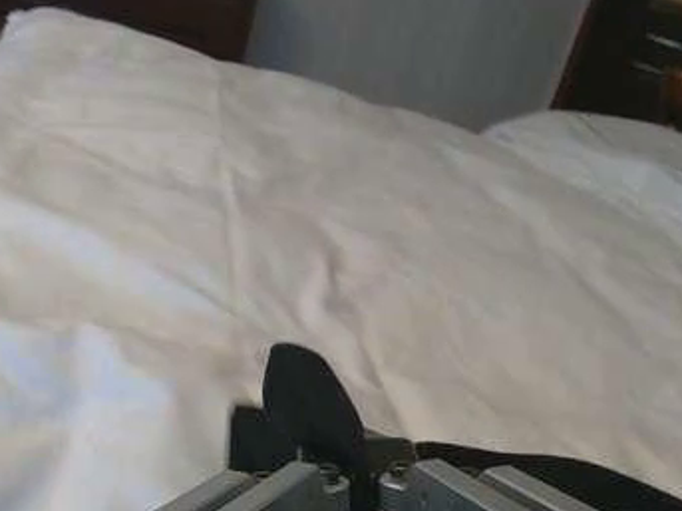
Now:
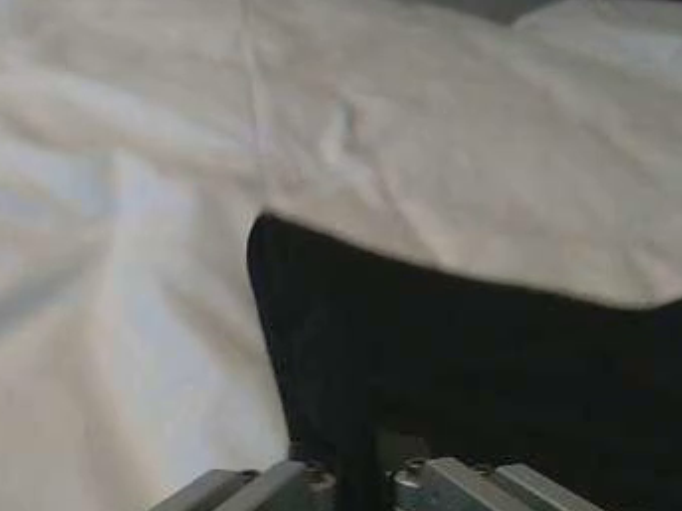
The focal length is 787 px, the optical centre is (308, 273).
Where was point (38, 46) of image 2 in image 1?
[4, 164]
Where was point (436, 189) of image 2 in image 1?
[420, 357]
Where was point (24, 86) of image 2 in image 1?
out of view
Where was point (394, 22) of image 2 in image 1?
[373, 136]
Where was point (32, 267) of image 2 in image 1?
out of view
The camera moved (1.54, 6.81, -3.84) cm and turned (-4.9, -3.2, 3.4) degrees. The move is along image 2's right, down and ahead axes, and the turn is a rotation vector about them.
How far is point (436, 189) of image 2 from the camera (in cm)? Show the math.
In image 1: (420, 357)
Lens distortion: small
With the camera's turn undone = (420, 357) rotated by (4.9, 3.2, -3.4) degrees = (467, 282)
Disparity in y = 282 − 189 = 93 px
Pixels from centre = 282 − 273 = 9 px
Depth = (focal length × move down − pixels from centre × move ahead) ÷ disparity = (787 × 6.81 − 9 × (-3.84)) ÷ 93 = (5359.47 − (-34.56)) ÷ 93 = 5394.03 ÷ 93 = 58.0 cm
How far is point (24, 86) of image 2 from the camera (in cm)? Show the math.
In image 1: out of view, so can't triangulate
Depth by eye ≈ 57.9 cm
